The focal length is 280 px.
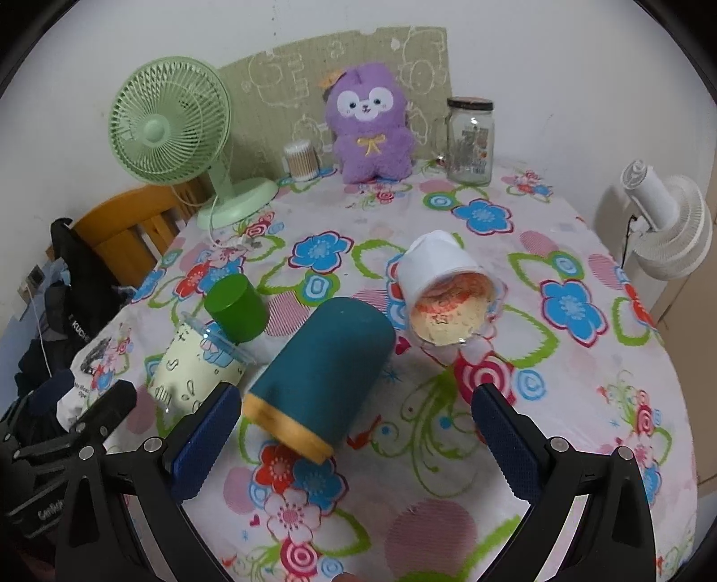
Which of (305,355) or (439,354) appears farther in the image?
(439,354)

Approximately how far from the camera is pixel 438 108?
1.324ft

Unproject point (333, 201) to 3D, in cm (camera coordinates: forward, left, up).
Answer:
(40.5, 3.5, 16.3)

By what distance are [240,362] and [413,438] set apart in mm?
136

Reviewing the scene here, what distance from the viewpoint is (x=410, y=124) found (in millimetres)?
432

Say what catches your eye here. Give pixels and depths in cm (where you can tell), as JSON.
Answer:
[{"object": "floral tablecloth", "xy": [560, 403], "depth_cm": 15.6}, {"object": "purple plush toy", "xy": [370, 121], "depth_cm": 35.8}, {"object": "white cup", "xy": [444, 293], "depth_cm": 24.1}, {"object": "glass jar mug", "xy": [471, 141]}, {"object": "white fan", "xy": [668, 224]}]

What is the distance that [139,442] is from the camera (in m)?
0.183

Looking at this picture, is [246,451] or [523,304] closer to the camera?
[246,451]

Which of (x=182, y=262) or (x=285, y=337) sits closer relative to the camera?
(x=285, y=337)

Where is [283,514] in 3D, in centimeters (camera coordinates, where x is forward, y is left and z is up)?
(14.1, 4.9, -13.9)

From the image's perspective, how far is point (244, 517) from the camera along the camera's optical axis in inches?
5.52

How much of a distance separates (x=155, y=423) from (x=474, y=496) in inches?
10.92

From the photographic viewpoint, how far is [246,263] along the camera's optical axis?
33.2 centimetres

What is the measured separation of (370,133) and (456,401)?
390 mm

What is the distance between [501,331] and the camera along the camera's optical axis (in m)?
0.209

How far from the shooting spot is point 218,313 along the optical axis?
0.711 feet

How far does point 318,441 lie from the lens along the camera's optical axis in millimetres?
137

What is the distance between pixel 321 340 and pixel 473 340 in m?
0.124
